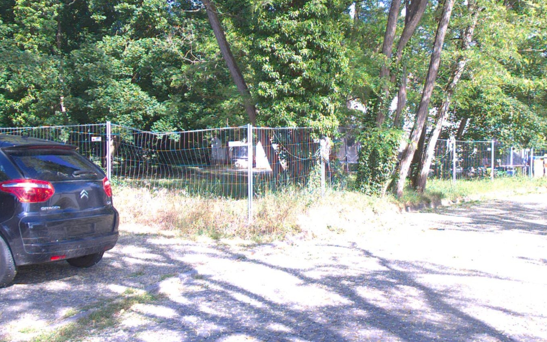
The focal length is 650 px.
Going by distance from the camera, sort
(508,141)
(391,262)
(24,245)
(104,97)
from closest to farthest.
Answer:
(24,245), (391,262), (508,141), (104,97)

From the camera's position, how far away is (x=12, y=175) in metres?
7.37

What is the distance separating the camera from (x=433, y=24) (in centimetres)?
1819

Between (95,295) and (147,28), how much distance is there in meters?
30.6

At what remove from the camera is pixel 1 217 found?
7.18 m

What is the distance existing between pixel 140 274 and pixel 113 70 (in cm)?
2407

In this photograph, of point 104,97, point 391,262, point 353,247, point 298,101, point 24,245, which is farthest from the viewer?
point 104,97

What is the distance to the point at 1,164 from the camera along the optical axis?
7.42 m

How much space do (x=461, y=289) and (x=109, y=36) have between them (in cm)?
2932

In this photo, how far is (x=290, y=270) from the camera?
872 centimetres

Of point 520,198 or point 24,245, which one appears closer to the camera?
point 24,245

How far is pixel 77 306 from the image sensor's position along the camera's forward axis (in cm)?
673

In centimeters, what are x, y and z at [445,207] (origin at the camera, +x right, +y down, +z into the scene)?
(525, 106, 1996)

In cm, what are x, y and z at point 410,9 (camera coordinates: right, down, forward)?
(339, -380, 1602)

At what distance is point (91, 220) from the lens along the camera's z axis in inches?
308

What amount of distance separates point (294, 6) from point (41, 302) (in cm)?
988

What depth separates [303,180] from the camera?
1683 centimetres

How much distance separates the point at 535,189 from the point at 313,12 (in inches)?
695

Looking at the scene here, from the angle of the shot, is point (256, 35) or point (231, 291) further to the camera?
point (256, 35)

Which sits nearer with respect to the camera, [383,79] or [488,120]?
[383,79]

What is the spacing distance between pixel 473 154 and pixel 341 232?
1836 centimetres

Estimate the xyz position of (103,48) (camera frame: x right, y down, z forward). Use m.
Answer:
(-8.59, -5.91, 32.99)

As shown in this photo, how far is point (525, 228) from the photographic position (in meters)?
14.1
